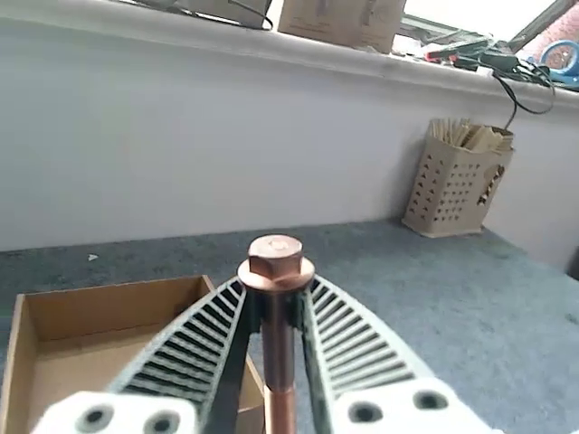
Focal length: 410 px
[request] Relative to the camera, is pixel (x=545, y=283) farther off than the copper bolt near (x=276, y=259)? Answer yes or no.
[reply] Yes.
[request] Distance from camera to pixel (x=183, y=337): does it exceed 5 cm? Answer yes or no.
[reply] Yes.
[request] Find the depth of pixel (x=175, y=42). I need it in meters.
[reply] I'd estimate 0.399 m.
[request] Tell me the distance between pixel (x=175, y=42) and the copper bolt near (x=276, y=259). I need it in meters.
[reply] Around 0.361 m, point to point.
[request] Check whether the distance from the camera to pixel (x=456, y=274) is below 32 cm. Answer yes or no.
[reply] No.
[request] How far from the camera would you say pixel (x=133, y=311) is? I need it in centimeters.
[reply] Pixel (x=133, y=311) sits about 37.1 cm away.
